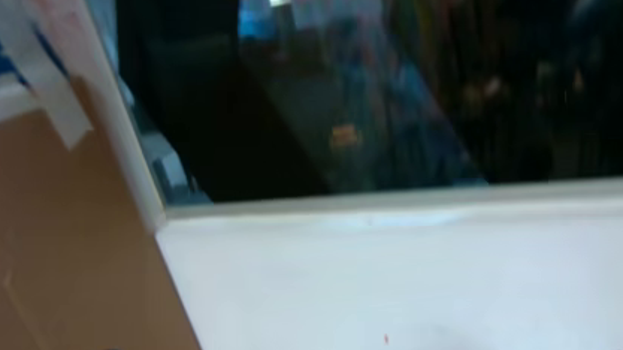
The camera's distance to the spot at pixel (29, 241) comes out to 24 in.
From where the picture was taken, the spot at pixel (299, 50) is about 25 in away.
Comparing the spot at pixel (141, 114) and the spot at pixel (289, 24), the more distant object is the spot at pixel (141, 114).
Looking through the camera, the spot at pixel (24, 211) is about 24 in away.
